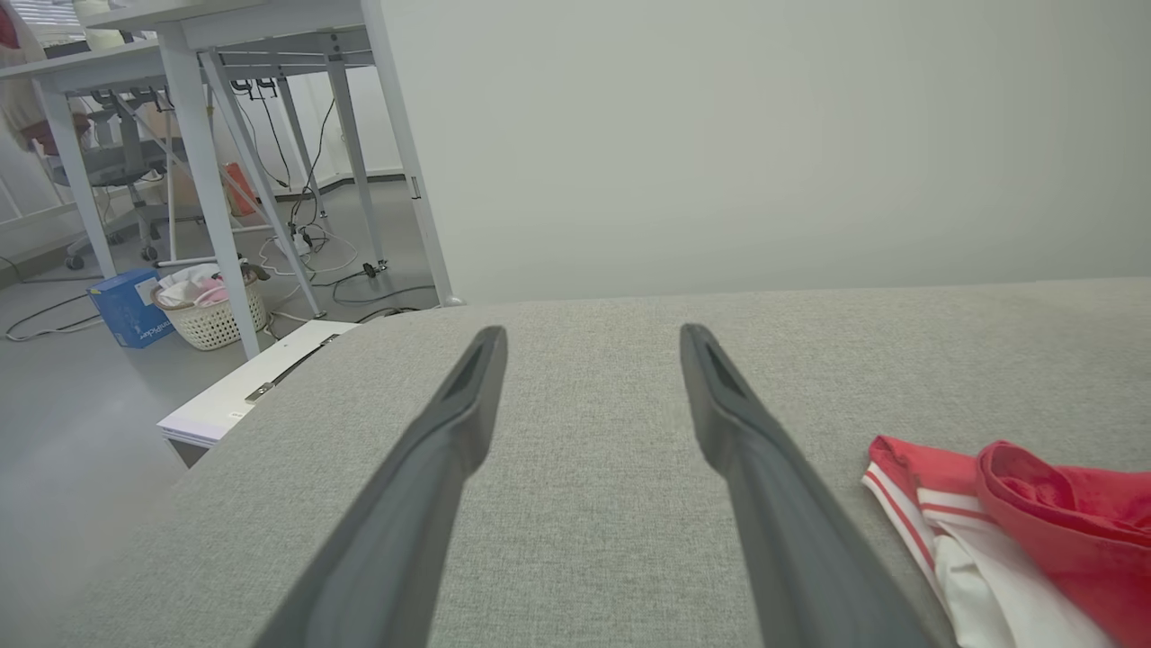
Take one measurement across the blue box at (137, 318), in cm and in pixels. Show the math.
True span ≈ 22.6 cm
Opposite edges: (119, 274), (148, 344)
Span in the image = √((148 - 119)² + (344 - 274)²) = 76 px
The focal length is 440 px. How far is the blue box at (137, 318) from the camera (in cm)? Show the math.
Distance = focal length · true span / span in the image = 440 · 22.6 / 76 = 130.8 cm
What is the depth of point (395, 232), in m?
2.06
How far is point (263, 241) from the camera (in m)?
2.15
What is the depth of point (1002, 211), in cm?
57.3
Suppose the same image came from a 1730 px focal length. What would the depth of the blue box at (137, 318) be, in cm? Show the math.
Distance = focal length · true span / span in the image = 1730 · 22.6 / 76 = 514.4 cm
